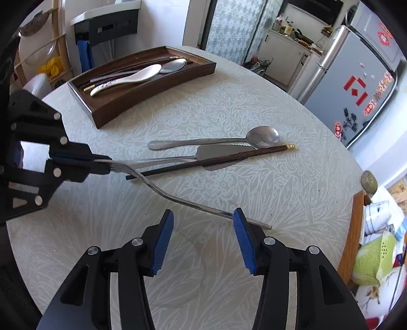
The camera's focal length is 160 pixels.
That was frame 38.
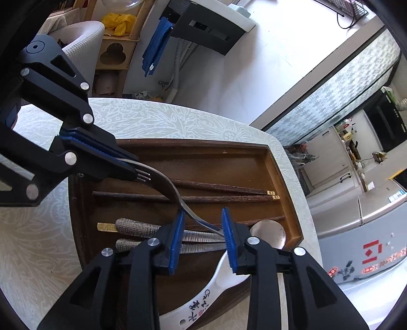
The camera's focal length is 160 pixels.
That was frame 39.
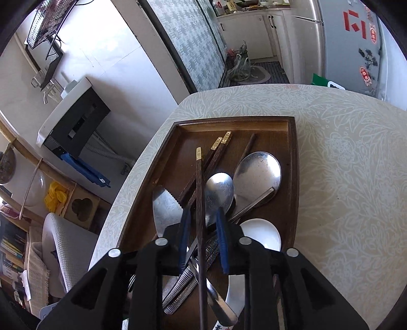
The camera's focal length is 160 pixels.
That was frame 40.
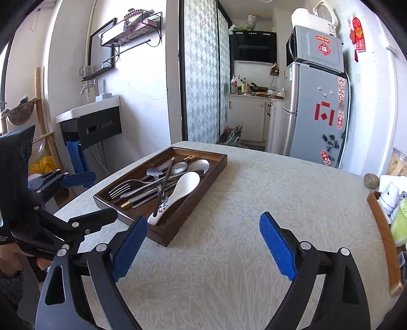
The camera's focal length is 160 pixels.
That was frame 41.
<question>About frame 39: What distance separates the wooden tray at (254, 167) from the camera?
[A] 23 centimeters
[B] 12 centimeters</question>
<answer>A</answer>
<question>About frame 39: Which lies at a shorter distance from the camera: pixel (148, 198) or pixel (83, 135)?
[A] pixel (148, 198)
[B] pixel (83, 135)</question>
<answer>B</answer>
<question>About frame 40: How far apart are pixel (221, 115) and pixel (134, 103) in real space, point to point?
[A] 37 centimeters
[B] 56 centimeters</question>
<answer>B</answer>
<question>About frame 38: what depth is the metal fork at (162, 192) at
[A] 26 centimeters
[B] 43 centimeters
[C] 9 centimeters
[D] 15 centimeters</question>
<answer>D</answer>
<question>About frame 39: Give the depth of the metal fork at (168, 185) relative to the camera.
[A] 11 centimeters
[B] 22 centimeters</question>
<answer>A</answer>
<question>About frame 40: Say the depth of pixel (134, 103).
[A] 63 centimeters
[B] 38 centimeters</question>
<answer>A</answer>
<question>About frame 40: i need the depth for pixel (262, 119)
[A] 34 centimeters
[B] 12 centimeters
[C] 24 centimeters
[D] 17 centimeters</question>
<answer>D</answer>
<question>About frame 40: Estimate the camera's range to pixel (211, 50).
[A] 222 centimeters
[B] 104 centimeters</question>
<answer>B</answer>
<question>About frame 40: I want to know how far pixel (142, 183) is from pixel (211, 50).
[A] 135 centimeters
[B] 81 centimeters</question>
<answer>A</answer>
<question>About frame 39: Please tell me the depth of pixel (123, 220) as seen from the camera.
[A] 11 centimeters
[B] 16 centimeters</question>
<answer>A</answer>
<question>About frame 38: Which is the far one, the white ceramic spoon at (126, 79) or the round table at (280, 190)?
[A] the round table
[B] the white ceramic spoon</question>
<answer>B</answer>
